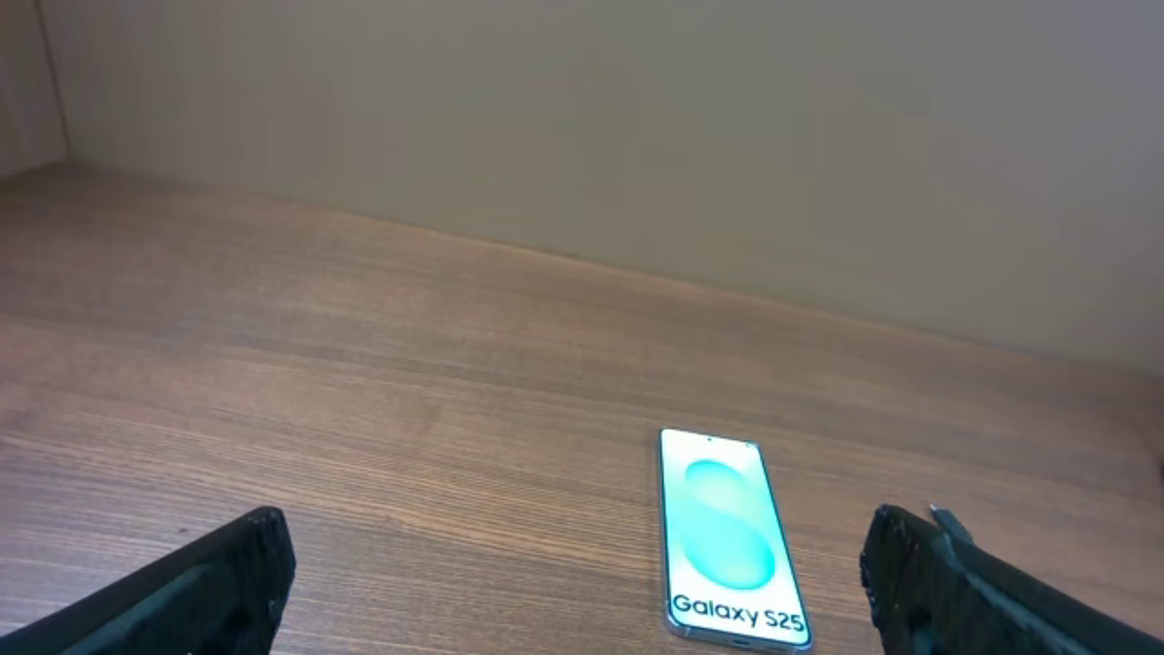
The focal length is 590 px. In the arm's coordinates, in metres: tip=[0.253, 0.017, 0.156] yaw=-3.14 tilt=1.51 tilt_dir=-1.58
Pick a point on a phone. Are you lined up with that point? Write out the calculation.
Phone: at (733, 590)
Where the gripper would land if lowered straight down: below the picture
Offset right in the picture ≈ 0.110 m
Offset up in the picture ≈ 0.124 m
Picture right, in the arm's axes = (cos(yaw), sin(yaw)) = (cos(-3.14), sin(-3.14)) = (-1.000, -0.002)
Picture up, in the arm's axes = (-sin(yaw), cos(yaw)) = (0.002, -1.000)
Move = offset right × picture right + offset up × picture up = 0.110 × (-1.000, -0.002) + 0.124 × (0.002, -1.000) = (-0.110, -0.124) m
Target = tip + move = (0.253, 0.017) + (-0.110, -0.124) = (0.143, -0.107) m
Distance to move = √((-0.110)² + (-0.124)²) = 0.166 m
Lined up (within 0.02 m)? 0.166 ≥ 0.02, so no
